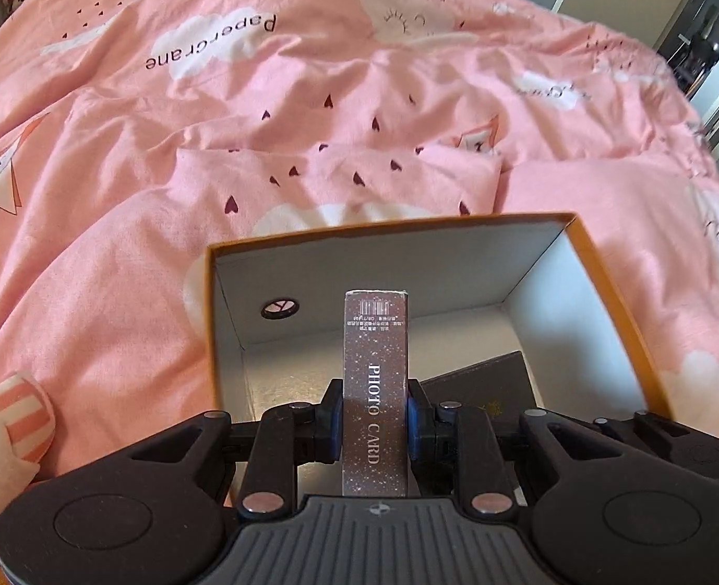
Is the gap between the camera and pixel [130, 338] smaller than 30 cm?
yes
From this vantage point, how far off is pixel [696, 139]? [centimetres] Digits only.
57.6
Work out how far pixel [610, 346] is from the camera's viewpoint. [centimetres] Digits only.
19.8
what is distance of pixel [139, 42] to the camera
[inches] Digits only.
14.6
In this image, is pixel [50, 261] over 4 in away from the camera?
yes
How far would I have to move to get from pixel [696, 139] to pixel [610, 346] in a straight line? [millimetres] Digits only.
806
